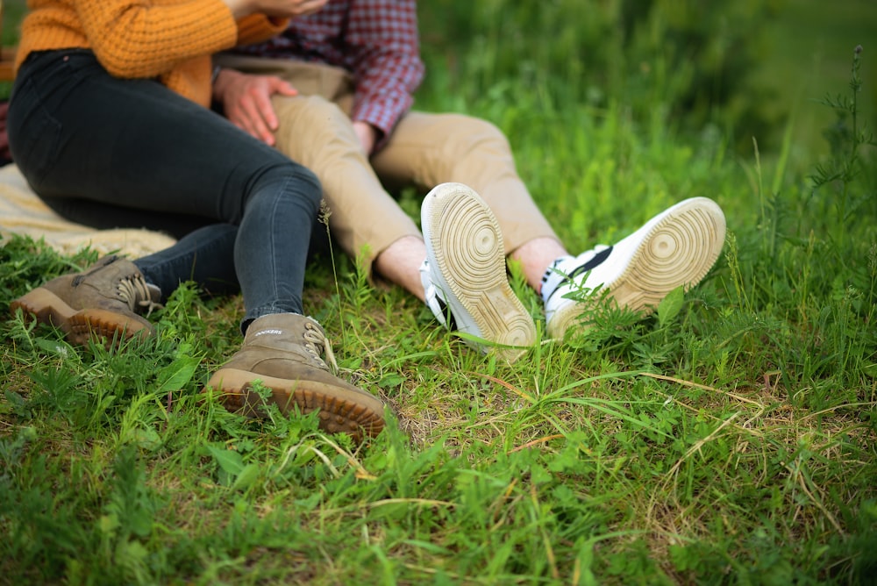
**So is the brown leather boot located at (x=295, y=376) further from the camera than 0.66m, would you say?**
yes

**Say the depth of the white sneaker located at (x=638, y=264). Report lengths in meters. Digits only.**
1.65

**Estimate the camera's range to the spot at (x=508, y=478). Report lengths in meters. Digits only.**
1.40

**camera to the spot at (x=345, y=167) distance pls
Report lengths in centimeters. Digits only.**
188

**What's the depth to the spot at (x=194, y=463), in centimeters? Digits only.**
142

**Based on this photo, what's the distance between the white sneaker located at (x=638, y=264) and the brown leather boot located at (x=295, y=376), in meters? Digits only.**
0.52

